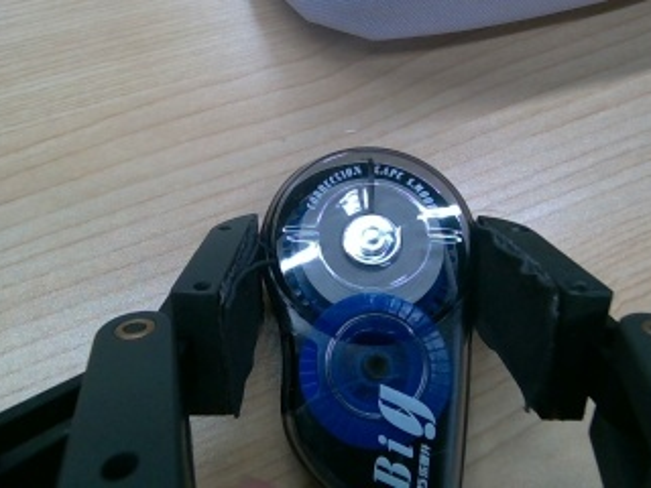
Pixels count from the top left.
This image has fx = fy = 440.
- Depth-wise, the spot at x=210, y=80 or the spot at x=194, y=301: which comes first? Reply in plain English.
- In this photo, of the spot at x=210, y=80 and the spot at x=194, y=301, the one closer to the camera is the spot at x=194, y=301.
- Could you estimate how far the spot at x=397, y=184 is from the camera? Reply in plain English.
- From the viewpoint of this photo, the spot at x=397, y=184 is 90 mm away.
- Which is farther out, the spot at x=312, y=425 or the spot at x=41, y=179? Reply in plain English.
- In terms of distance to the camera, between the spot at x=312, y=425 and the spot at x=41, y=179 the larger belongs to the spot at x=41, y=179.
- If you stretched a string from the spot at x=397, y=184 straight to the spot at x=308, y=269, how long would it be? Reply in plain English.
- The real-world distance between the spot at x=397, y=184 and the spot at x=308, y=269 is approximately 26 mm.
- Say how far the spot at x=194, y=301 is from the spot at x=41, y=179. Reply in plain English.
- The Euclidean distance from the spot at x=194, y=301 to the spot at x=41, y=179 measures 84 mm.
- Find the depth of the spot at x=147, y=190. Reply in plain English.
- From the look of it, the spot at x=147, y=190 is 121 mm from the camera.
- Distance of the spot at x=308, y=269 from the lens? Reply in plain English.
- The spot at x=308, y=269 is at a depth of 83 mm.
